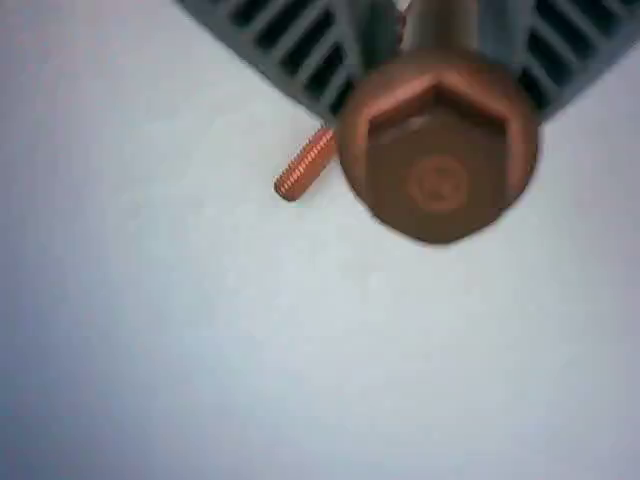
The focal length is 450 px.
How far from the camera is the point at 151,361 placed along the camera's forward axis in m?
0.301

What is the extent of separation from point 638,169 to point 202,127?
322 mm

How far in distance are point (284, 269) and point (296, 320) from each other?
0.036 metres

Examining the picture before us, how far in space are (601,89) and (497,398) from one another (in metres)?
0.245

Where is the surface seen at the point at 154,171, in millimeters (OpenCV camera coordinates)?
(-116, -47, 343)

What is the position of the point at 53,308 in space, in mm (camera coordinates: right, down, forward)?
(-176, 51, 314)

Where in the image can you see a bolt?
(435,150)

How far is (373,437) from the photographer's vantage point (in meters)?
0.281

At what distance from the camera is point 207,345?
303 millimetres

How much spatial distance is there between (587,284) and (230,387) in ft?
0.804

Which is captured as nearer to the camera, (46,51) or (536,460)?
(536,460)

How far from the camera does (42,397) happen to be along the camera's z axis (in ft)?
0.973

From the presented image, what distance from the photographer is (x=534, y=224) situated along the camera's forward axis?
0.318m

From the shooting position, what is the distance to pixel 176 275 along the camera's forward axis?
318 mm

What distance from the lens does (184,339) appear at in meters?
0.304

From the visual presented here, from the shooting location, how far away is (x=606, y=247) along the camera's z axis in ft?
1.020
